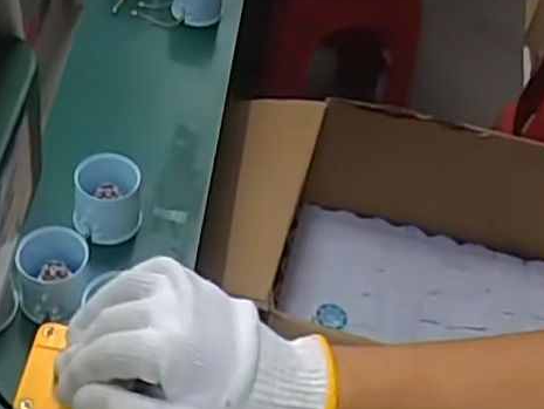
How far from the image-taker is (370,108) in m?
1.30

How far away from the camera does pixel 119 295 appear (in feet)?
1.49

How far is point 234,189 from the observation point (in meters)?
1.48

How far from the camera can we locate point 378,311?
1315mm

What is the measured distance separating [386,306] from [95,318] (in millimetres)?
927

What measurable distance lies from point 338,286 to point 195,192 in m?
0.69

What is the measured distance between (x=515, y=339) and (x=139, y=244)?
0.957ft

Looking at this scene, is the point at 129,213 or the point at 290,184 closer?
the point at 129,213

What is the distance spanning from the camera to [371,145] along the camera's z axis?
4.424 feet

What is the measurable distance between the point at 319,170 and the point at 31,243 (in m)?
0.87

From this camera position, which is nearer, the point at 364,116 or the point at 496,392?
the point at 496,392

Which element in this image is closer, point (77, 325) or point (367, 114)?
point (77, 325)

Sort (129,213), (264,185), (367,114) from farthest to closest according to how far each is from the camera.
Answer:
(264,185) → (367,114) → (129,213)

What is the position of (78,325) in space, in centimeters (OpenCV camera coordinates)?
(-11.9, 7.5, 46.9)

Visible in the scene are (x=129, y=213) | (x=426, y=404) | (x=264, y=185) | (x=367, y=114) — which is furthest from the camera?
(x=264, y=185)

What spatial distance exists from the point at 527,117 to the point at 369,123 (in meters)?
0.72

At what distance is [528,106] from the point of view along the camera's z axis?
184.6 cm

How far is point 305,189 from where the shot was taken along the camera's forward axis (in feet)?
4.72

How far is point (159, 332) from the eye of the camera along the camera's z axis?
1.385 ft

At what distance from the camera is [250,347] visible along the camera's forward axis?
1.432 feet

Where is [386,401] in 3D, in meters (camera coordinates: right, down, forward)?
(0.066, 0.115, 0.467)

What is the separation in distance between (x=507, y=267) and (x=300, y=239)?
37.0 centimetres

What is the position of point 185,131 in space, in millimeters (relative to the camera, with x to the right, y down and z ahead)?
(-83, -69, 735)
